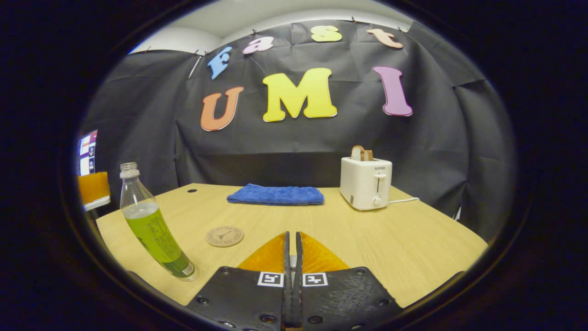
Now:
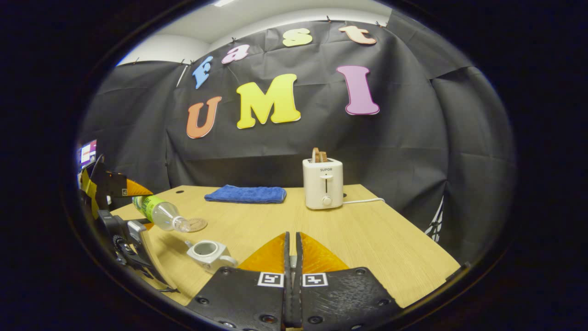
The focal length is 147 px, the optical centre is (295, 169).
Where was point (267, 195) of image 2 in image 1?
[304, 195]
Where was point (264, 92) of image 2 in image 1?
[296, 84]
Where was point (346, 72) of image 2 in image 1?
[381, 72]
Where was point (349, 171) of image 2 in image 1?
hidden
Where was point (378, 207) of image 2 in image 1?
[421, 207]
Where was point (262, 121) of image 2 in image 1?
[294, 115]
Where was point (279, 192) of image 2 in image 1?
[316, 193]
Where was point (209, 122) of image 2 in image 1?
[228, 113]
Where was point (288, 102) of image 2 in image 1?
[323, 96]
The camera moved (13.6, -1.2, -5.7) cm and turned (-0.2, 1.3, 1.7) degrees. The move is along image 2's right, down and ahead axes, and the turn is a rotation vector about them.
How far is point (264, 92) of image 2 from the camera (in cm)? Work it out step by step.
Match in image 1: (296, 84)
Lens distortion: too large to triangulate
Depth ≈ 66.6 cm
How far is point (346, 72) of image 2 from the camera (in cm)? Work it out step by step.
Match in image 1: (381, 72)
Lens distortion: too large to triangulate
Depth ≈ 50.8 cm
